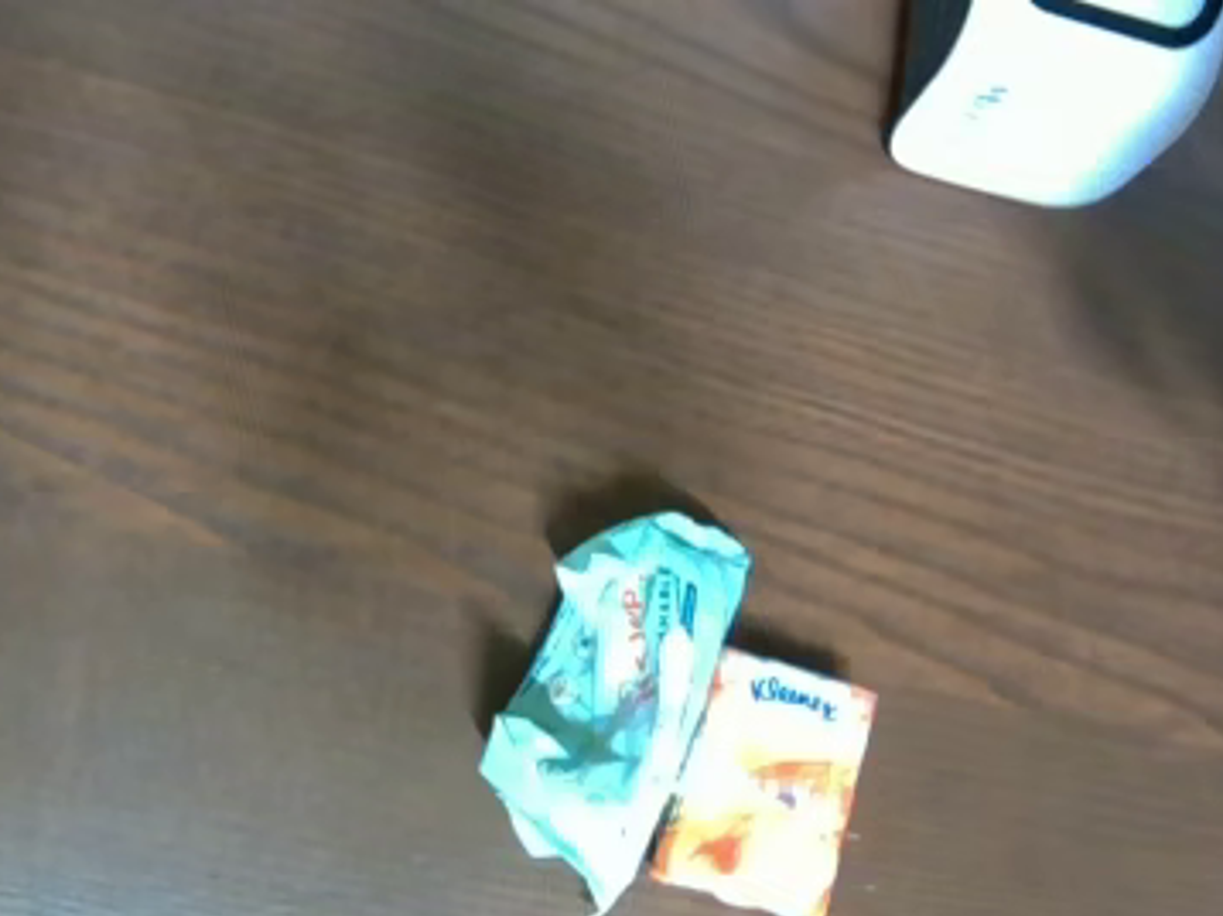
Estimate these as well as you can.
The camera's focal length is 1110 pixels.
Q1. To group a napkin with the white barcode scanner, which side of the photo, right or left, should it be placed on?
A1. right

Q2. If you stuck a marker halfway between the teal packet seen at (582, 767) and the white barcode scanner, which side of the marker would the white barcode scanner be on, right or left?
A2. right

